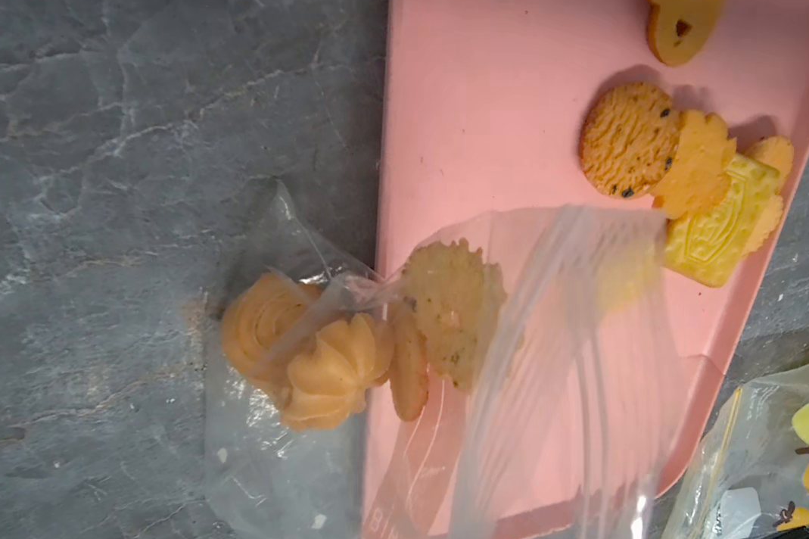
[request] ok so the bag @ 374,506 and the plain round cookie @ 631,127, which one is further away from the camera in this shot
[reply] The bag
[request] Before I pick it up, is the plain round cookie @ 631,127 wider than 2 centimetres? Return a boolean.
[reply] True
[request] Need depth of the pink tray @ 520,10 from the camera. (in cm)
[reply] Approx. 18 centimetres
